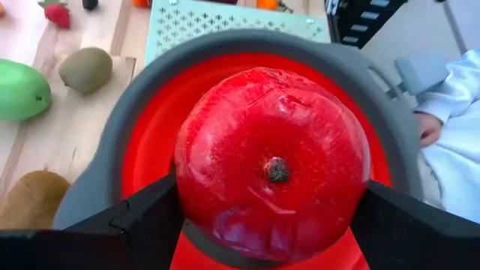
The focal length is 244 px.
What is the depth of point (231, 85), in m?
0.085
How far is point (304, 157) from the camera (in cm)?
7.7
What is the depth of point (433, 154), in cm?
61.2
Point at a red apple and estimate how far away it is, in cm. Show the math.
Position in the image: (271, 162)
Edges: (186, 122), (355, 206)
Size in pixels = sqrt((355 - 186)^2 + (206 - 122)^2) = 189 px
Actual size: about 6.5 cm
Distance from the camera = focal length * actual size / size in pixels = 244 * 6.5 / 189 = 8.4 cm
